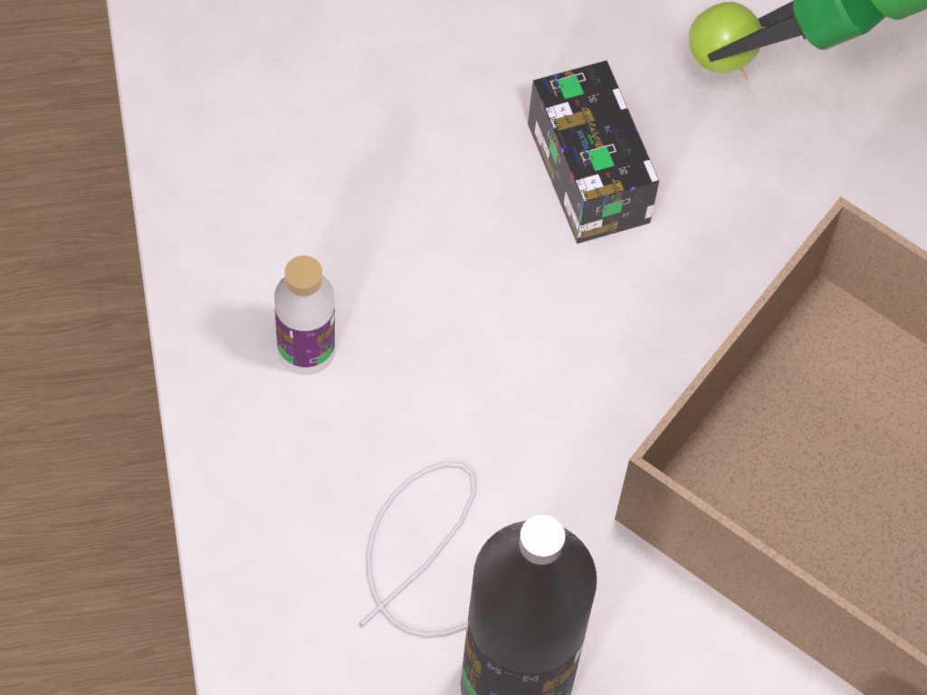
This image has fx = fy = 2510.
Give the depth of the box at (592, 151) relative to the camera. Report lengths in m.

2.12

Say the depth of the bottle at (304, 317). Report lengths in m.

2.01

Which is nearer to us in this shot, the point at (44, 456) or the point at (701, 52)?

point at (701, 52)

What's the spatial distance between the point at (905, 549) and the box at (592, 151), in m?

0.42

